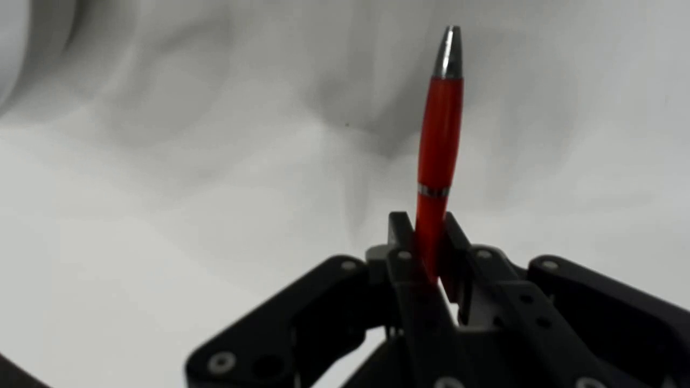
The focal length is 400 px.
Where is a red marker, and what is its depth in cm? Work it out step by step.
Location: (439, 141)
Edge pixels: (420, 149), (456, 155)
Span in the image = √((456 - 420)² + (155 - 149)²) = 36 px
True span ≈ 1.3 cm
Distance from the camera = focal length × true span / span in the image = 400 × 1.3 / 36 = 14.4 cm
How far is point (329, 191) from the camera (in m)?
0.23
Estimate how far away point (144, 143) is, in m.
0.22
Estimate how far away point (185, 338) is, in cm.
29.1
